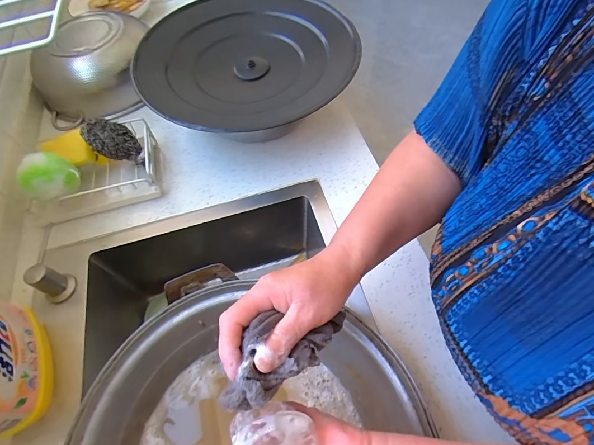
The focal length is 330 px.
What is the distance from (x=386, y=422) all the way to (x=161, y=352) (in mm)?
280

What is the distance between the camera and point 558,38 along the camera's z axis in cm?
19.0

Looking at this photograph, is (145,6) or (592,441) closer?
(592,441)

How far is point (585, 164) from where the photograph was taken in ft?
0.62

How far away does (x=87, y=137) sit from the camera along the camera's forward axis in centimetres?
49.8

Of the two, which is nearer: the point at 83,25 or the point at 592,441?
the point at 592,441

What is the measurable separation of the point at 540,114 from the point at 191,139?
1.729 feet

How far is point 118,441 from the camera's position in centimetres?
39.9

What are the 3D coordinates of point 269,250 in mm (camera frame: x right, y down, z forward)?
(-58, 59, 709)

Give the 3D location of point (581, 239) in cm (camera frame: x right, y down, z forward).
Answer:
(15.8, 0.9, 18.8)

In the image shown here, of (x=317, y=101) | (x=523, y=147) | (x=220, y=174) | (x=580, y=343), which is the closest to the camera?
(x=580, y=343)

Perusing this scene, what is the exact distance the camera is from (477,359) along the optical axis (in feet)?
0.91

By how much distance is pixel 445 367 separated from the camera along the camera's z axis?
40.0cm

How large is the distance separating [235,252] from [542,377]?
1.804ft

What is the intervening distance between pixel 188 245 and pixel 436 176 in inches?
18.30

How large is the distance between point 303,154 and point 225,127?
155mm

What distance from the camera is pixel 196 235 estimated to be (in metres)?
0.62

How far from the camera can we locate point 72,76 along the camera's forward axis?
2.033 ft

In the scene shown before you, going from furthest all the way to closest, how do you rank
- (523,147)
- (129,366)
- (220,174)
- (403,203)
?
(220,174) → (129,366) → (403,203) → (523,147)

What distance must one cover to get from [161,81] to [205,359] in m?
0.41

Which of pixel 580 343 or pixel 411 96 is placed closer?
pixel 580 343

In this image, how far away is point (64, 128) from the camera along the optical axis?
25.39 inches

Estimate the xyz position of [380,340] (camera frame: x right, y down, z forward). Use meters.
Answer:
(0.092, 0.131, 0.376)
